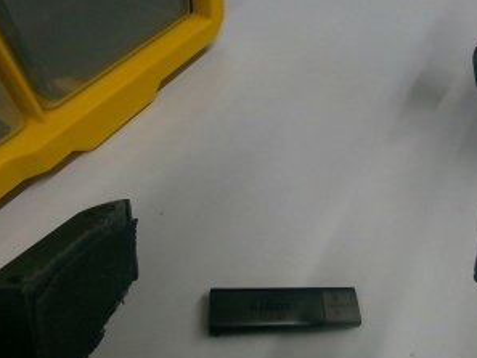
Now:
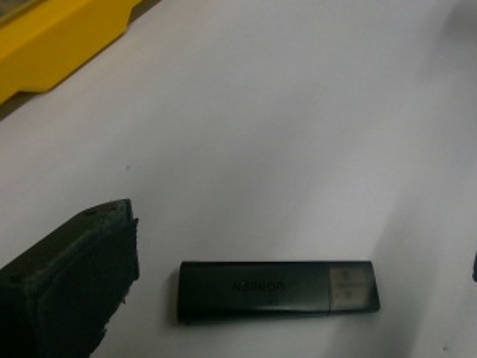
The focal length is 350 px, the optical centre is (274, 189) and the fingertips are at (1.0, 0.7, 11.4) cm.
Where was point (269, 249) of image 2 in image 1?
[276, 278]
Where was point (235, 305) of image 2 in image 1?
[253, 322]
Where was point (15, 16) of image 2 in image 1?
[76, 94]
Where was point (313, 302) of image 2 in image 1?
[311, 318]
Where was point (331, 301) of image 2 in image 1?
[324, 317]
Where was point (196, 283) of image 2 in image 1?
[222, 304]
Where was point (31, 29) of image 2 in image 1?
[87, 104]
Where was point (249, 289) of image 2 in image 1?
[263, 309]
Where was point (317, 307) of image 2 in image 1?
[314, 322]
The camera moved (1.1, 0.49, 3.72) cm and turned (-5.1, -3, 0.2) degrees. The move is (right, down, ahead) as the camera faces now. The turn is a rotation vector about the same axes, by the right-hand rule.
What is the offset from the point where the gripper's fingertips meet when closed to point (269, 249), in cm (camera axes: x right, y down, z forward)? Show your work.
In image 1: (276, 278)
Lens distortion: small
Corrected for the turn = (276, 278) rotated by (5.1, 3, -0.2) degrees = (294, 246)
Parallax in x = 294 − 269 = 25 px
Pixels from centre = 294 − 274 = 20 px
Depth = (focal length × move right − pixels from centre × move ahead) / parallax = (350 × 1.1 − 20 × 3.72) / 25 = (385 − 74.4) / 25 = 310.6 / 25 = 12.4 cm
Right of the camera = (x − centre x) × depth / focal length = (269 − 274) × 12.4 / 350 = -0.2 cm
Down from the camera = (y − centre y) × depth / focal length = (249 − 189) × 12.4 / 350 = 2.1 cm
From the fingertips = (right, down, depth) − fingertips = (-0.2, 2.1, 12.4) − (1.0, 0.7, 11.4) = (-1.2, 1.4, 1.0) cm
Between the fingers? maybe
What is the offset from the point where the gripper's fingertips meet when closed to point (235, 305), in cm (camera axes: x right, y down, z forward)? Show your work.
In image 1: (253, 322)
Lens distortion: small
Corrected for the turn = (253, 322) rotated by (5.1, 3, -0.2) degrees = (272, 287)
Parallax in x = 272 − 235 = 37 px
Pixels from centre = 272 − 274 = -2 px
Depth = (focal length × move right − pixels from centre × move ahead) / parallax = (350 × 1.1 − (-2) × 3.72) / 37 = (385 − (-7.44)) / 37 = 392.44 / 37 = 10.6 cm
Right of the camera = (x − centre x) × depth / focal length = (235 − 274) × 10.6 / 350 = -1.2 cm
Down from the camera = (y − centre y) × depth / focal length = (305 − 189) × 10.6 / 350 = 3.5 cm
From the fingertips = (right, down, depth) − fingertips = (-1.2, 3.5, 10.6) − (1.0, 0.7, 11.4) = (-2.2, 2.8, -0.8) cm
Between the fingers? no
